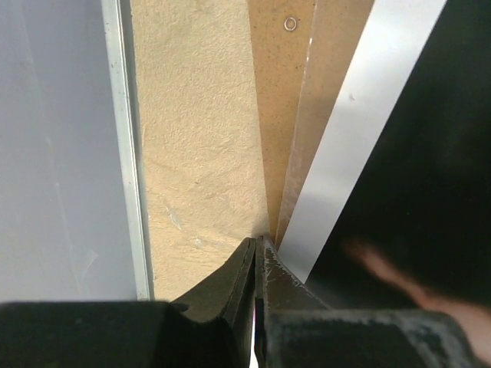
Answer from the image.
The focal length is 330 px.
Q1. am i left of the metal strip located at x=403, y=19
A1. Yes.

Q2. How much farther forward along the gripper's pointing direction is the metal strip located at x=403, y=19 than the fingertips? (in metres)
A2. 0.016m along the approach axis.

